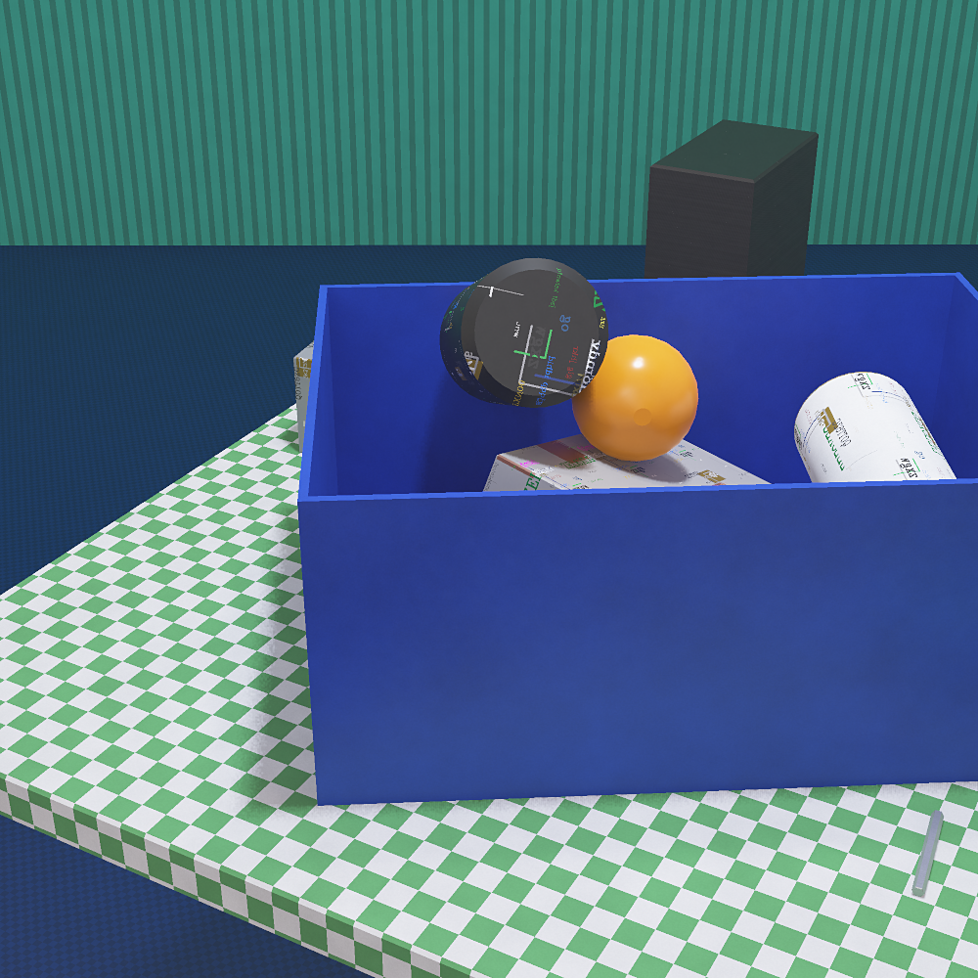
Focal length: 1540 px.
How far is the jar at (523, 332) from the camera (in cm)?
74.4
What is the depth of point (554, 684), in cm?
72.4
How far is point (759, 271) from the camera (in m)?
2.351
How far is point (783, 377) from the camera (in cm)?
93.8
